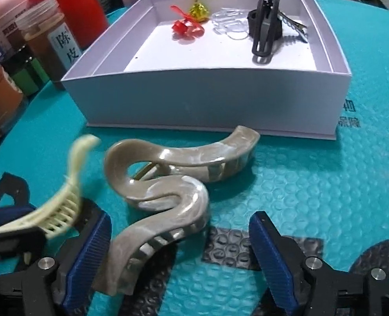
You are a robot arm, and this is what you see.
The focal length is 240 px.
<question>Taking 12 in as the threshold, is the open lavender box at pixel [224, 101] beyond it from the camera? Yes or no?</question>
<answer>No</answer>
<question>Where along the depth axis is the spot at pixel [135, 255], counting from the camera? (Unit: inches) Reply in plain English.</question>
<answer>It's about 4.4 in away.</answer>
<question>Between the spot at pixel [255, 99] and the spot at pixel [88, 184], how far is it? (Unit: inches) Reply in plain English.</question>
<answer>Roughly 5.5 in in a straight line.</answer>
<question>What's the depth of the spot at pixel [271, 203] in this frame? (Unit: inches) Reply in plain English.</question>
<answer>Around 5.6 in.</answer>
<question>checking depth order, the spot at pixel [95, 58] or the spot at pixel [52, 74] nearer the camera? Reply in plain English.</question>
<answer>The spot at pixel [95, 58], it seems.</answer>
